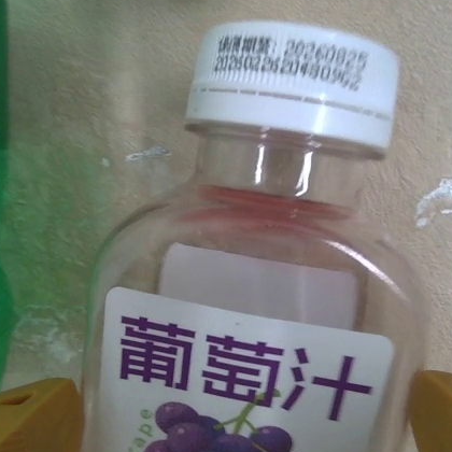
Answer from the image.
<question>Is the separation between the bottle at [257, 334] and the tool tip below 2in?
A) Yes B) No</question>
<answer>A</answer>
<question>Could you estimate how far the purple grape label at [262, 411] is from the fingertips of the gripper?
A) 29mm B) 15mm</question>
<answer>B</answer>
